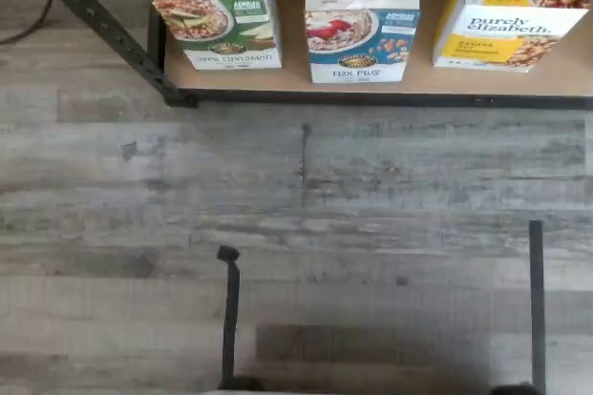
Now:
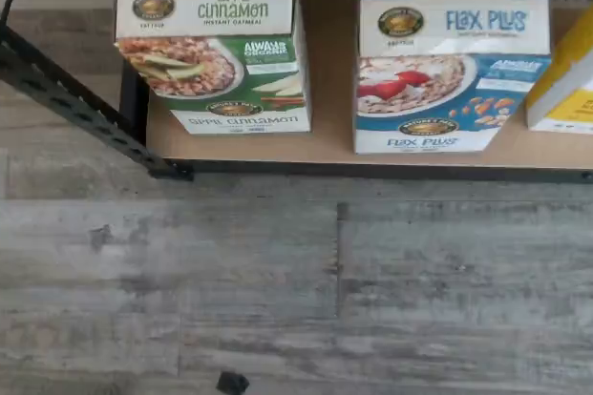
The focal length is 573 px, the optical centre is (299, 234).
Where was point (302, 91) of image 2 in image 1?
[273, 35]
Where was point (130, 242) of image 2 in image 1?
[152, 154]
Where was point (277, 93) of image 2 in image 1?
[256, 37]
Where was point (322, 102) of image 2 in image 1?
[290, 46]
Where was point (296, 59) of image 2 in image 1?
[267, 12]
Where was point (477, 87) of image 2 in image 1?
[382, 31]
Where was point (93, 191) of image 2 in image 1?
[123, 116]
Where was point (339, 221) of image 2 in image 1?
[304, 137]
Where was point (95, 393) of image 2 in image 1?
[128, 262]
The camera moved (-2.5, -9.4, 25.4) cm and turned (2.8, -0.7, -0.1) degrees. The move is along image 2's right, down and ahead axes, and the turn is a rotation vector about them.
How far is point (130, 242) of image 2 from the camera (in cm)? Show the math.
In image 1: (152, 154)
Lens distortion: small
Without the rotation = (152, 154) rotated by (-2.8, 0.7, 0.1) degrees = (160, 182)
Disparity in y = 182 − 242 = -60 px
Pixels from centre = 182 − 234 = -52 px
Depth = (focal length × move down − pixels from centre × move ahead) / disparity = (573 × (-9.4) − (-52) × 25.4) / (-60) = (-5386.2 − (-1320.8)) / (-60) = -4065.4 / (-60) = 67.8 cm
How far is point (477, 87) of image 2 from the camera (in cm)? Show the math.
In image 1: (382, 31)
Lens distortion: small
Without the rotation = (382, 31) rotated by (-2.8, 0.7, 0.1) degrees = (388, 62)
Disparity in x = 388 − 477 = -89 px
Pixels from centre = 388 − 299 = 89 px
Depth = (focal length × move right − pixels from centre × move ahead) / disparity = (573 × (-2.5) − 89 × 25.4) / (-89) = (-1432.5 − 2260.6) / (-89) = -3693.1 / (-89) = 41.5 cm
